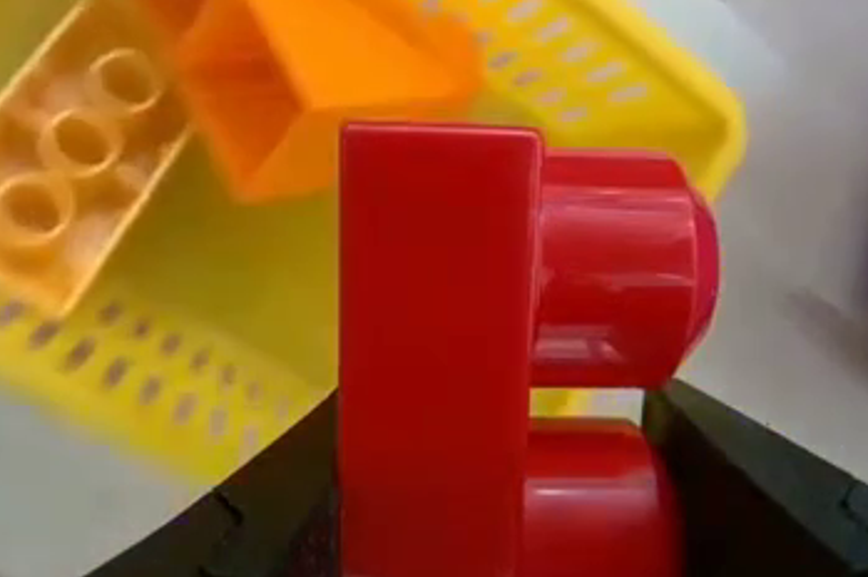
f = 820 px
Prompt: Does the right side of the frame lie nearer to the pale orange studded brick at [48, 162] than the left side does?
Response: no

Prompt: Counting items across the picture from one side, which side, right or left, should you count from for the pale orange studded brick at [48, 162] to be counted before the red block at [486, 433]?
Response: left

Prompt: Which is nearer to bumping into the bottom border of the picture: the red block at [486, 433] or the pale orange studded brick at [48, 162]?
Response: the red block

